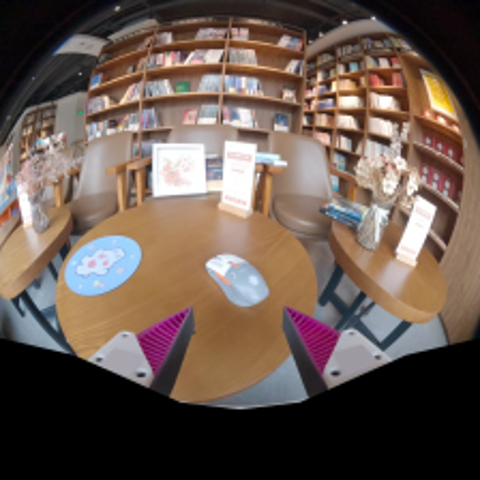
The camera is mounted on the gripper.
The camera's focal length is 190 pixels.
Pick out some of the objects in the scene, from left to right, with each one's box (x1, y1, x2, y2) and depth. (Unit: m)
1. round blue mouse pad: [64, 236, 141, 296], 0.327 m
2. brown leather chair: [66, 131, 133, 236], 0.972 m
3. brown leather chair: [126, 124, 238, 206], 1.026 m
4. white framed picture: [152, 144, 206, 197], 0.901 m
5. book: [176, 81, 191, 94], 1.465 m
6. book: [182, 109, 197, 124], 1.740 m
7. book: [197, 105, 219, 124], 1.583 m
8. gray computer mouse: [206, 255, 270, 306], 0.294 m
9. white sign with wooden base: [219, 141, 257, 219], 0.517 m
10. brown leather chair: [268, 131, 332, 240], 1.150 m
11. book: [274, 114, 289, 133], 1.755 m
12. book: [283, 86, 296, 103], 1.512 m
13. glass vase: [356, 197, 394, 251], 0.444 m

